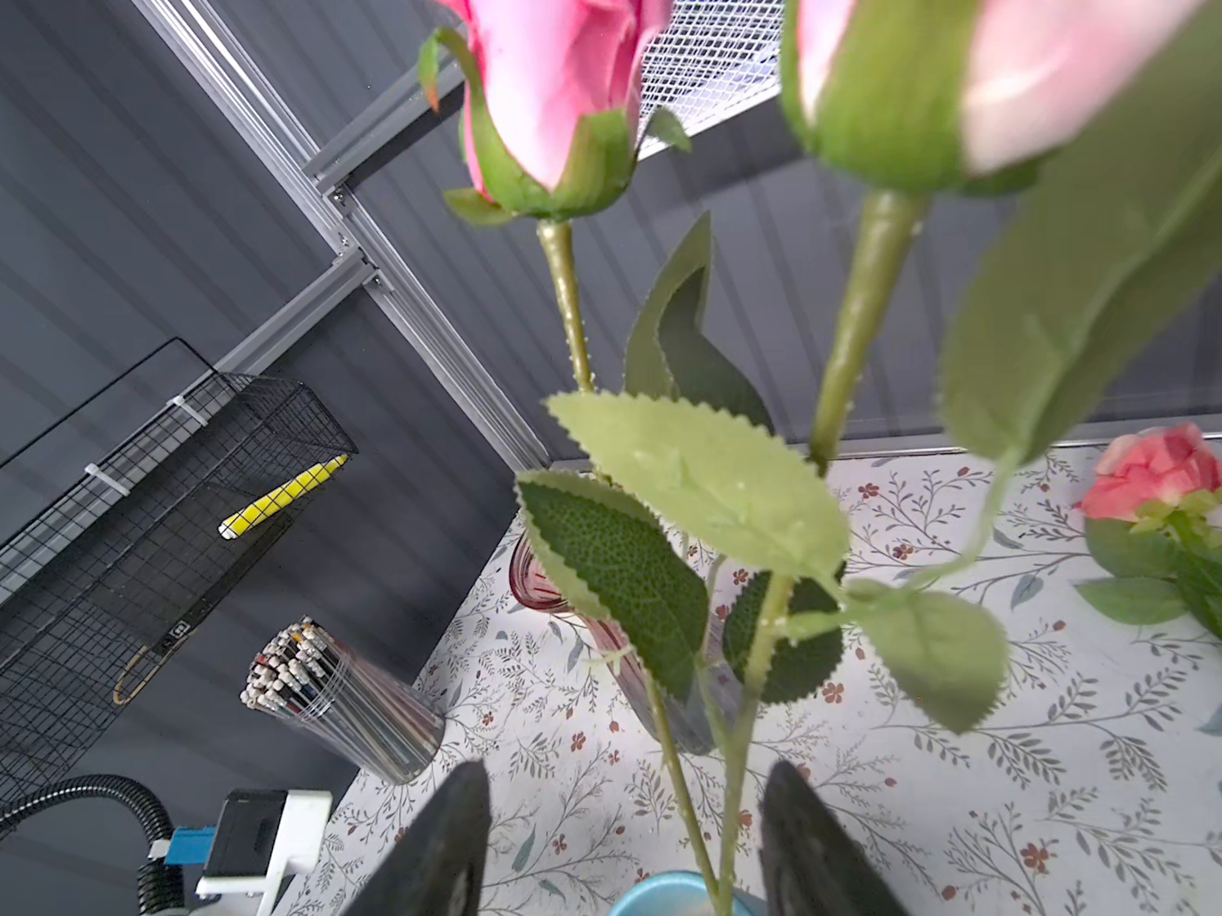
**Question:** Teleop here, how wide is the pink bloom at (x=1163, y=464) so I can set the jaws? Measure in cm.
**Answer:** About 4.6 cm.

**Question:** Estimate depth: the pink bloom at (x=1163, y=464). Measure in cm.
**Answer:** About 37.2 cm.

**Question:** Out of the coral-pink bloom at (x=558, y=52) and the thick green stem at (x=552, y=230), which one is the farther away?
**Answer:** The thick green stem.

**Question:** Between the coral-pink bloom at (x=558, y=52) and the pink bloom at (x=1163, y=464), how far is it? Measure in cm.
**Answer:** About 46.6 cm.

